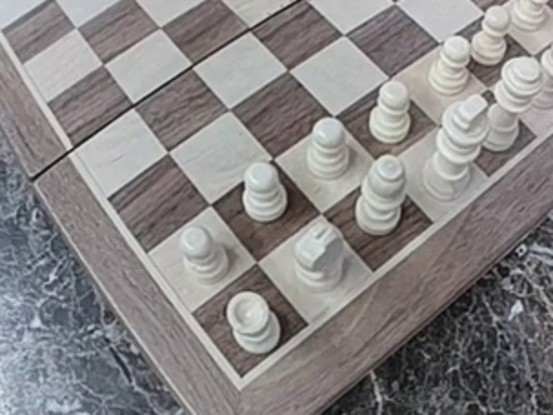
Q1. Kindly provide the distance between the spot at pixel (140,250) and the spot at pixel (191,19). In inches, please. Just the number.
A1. 4.4

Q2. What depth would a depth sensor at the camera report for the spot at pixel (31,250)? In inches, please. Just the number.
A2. 10.4

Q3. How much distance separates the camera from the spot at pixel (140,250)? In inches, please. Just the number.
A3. 9.2

